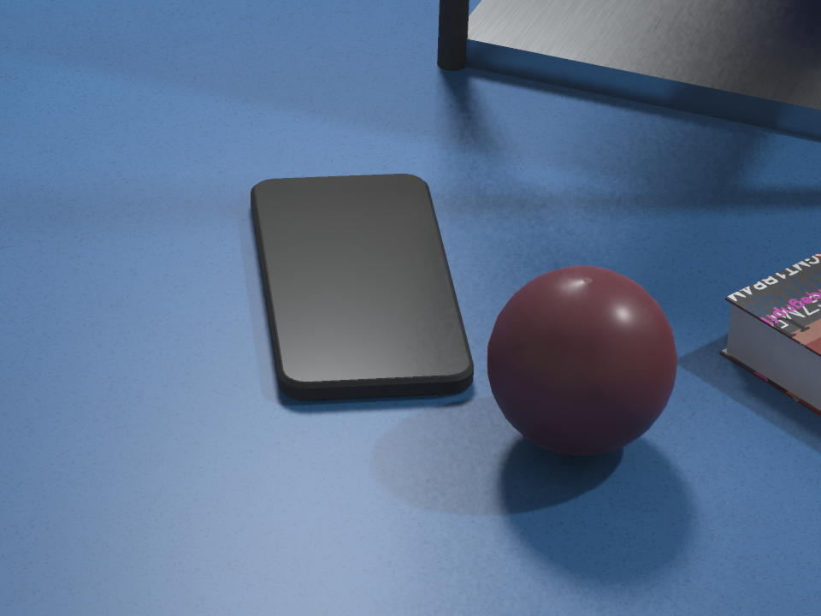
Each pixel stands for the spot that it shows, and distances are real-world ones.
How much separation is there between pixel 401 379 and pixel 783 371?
0.140 meters

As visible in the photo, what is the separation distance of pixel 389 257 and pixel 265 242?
0.161 ft

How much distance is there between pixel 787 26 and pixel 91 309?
36.1 centimetres

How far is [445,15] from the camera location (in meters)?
1.257

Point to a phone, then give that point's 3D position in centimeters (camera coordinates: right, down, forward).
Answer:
(358,288), at (-2.0, -0.7, 110.5)

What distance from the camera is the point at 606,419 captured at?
0.997 m

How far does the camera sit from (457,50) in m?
1.266

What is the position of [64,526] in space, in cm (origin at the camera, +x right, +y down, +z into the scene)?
(-11.7, 7.4, 99.0)

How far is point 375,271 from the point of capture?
43.93 inches

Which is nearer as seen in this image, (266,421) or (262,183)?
(266,421)

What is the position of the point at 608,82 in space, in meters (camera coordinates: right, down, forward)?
(0.085, -0.097, 1.252)

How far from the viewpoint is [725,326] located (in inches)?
43.53

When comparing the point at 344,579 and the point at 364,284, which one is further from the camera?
the point at 364,284

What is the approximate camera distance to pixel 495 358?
101.0 cm

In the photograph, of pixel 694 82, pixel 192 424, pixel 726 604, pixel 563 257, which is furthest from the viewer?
pixel 694 82

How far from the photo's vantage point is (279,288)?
1104 millimetres

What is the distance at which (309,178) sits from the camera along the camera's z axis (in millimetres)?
1173

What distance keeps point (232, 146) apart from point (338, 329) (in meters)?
0.156
